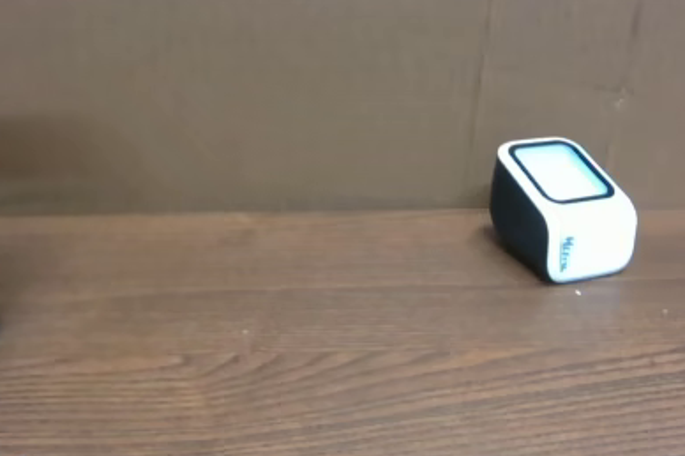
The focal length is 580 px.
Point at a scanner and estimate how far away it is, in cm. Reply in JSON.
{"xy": [565, 207], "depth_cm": 47.1}
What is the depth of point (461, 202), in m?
0.64
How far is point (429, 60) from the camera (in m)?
0.56
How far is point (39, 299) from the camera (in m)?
0.47
